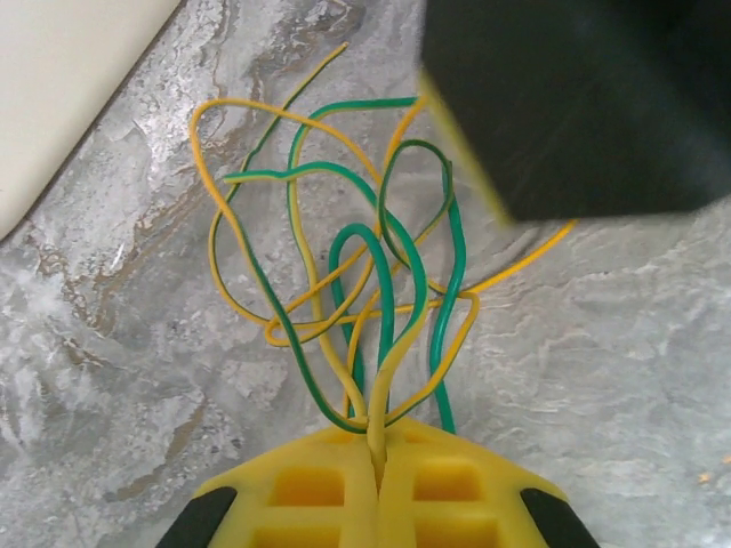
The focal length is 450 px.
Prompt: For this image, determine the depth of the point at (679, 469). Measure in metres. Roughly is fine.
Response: roughly 0.10 m

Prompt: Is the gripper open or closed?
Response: It looks closed.

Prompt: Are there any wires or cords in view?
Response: Yes, there are.

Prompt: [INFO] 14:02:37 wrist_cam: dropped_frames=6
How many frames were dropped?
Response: The log says 6 frames were dropped.

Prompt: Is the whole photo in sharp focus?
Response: No, the dark object at the top right is blurry, while the middle of the photo is clearer.

